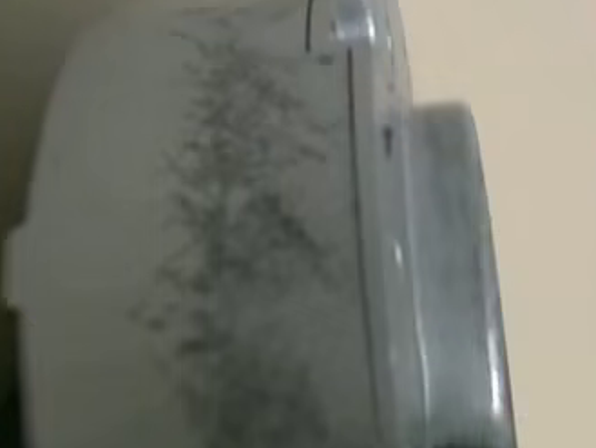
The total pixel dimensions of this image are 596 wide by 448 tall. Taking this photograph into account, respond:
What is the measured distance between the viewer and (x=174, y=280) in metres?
0.06

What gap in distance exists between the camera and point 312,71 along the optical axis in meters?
0.07

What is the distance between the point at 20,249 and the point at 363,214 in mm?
30

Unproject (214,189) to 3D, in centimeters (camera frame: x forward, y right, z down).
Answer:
(6.3, -0.7, -0.3)

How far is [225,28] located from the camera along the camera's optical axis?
7.1 cm

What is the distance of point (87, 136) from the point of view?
0.07 meters

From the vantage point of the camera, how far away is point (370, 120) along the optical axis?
6.3 centimetres

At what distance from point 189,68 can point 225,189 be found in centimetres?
1.4

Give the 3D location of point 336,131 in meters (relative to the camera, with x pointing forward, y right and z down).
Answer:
(0.063, 0.003, -0.008)

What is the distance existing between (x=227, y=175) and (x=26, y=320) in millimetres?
21

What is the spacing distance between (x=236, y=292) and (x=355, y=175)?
1.4cm

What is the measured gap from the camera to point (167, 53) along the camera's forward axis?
2.78 inches

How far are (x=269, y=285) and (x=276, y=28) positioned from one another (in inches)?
1.02

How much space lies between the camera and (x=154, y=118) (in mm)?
67

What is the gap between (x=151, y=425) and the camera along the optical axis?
0.193ft

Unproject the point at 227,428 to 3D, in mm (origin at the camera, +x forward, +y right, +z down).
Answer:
(58, -6, 17)

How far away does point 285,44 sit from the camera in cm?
6.9
